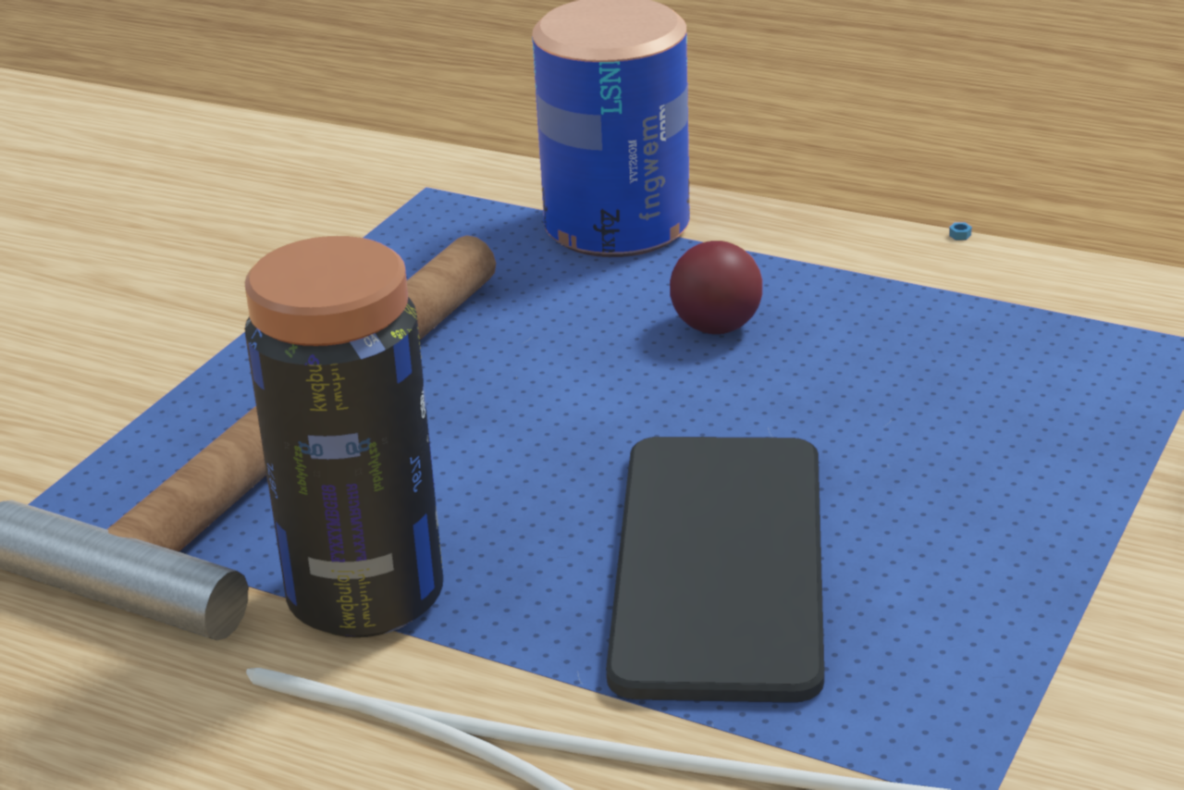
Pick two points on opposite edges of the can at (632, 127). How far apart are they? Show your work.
True span ≈ 7.2 cm
Edge pixels: (538, 129), (687, 126)
Span in the image = √((687 − 538)² + (129 − 126)²) = 149 px
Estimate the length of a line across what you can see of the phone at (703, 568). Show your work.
True span ≈ 7.7 cm
Edge pixels: (617, 567), (820, 570)
Span in the image = √((820 − 617)² + (570 − 567)²) = 203 px
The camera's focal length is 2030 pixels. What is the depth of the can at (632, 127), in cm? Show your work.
Distance = focal length × true span ÷ span in the image = 2030 × 7.2 ÷ 149 = 98.1 cm
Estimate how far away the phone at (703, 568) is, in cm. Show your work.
Distance = focal length × true span ÷ span in the image = 2030 × 7.7 ÷ 203 = 77.0 cm
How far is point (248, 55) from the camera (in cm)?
323.0
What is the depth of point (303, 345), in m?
0.69
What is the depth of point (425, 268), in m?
0.95
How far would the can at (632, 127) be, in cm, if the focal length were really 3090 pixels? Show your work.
Distance = focal length × true span ÷ span in the image = 3090 × 7.2 ÷ 149 = 149.3 cm
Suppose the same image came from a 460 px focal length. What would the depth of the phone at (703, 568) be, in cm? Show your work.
Distance = focal length × true span ÷ span in the image = 460 × 7.7 ÷ 203 = 17.4 cm
